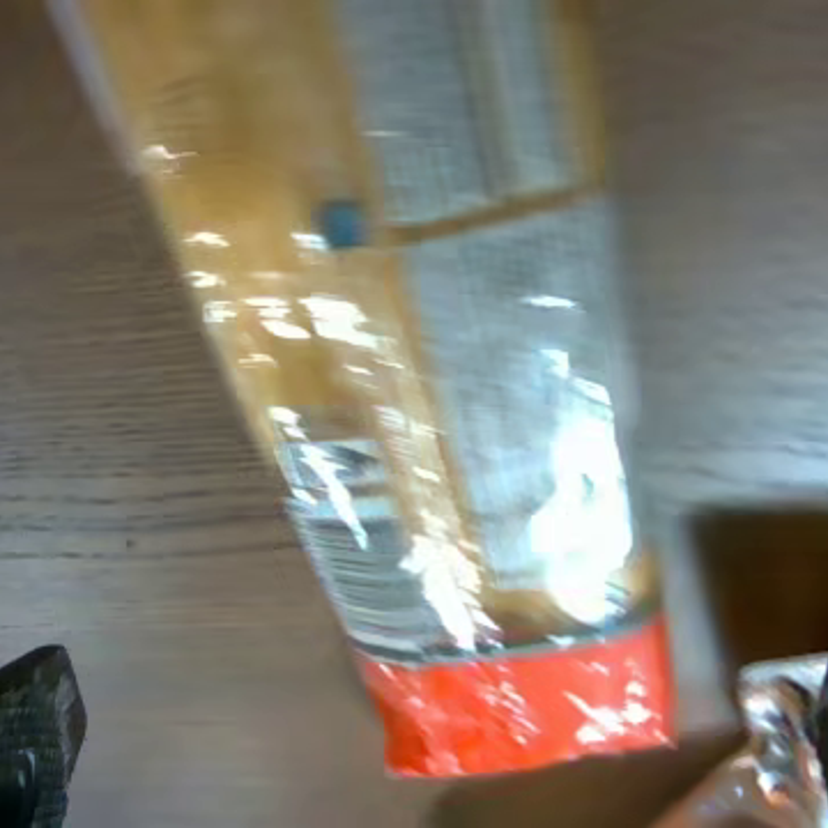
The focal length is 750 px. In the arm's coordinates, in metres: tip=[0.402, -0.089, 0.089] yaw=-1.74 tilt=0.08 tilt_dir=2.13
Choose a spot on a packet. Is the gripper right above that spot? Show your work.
Packet: at (357, 134)
Spot straight below the gripper: (471, 444)
Offset right in the image ≈ -0.020 m
Offset up in the image ≈ 0.058 m
Image right, in the arm's axes = (cos(yaw), sin(yaw)) = (cos(-1.74), sin(-1.74)) = (-0.168, -0.986)
Image up, in the arm's axes = (-sin(yaw), cos(yaw)) = (0.986, -0.168)
Move = offset right · image right + offset up · image up = -0.020 · (-0.168, -0.986) + 0.058 · (0.986, -0.168) = (0.061, 0.010) m
New position = tip + move = (0.402, -0.089) + (0.061, 0.010) = (0.463, -0.079) m
Distance to move = √(0.061² + 0.010²) = 0.062 m
Lined up (within 0.02 m)? 0.062 ≥ 0.02, so no
